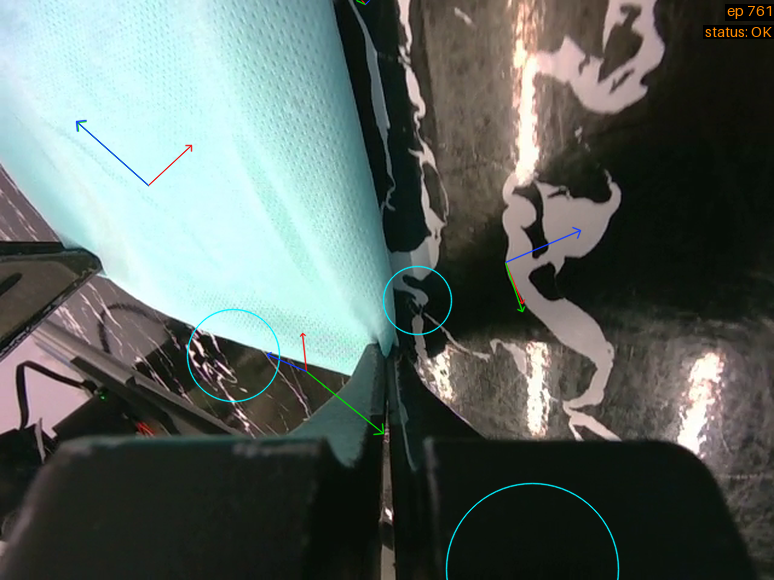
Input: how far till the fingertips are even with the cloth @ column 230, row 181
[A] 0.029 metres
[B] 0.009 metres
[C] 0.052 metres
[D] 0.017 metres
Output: [A]
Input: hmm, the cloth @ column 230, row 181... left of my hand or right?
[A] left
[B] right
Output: [A]
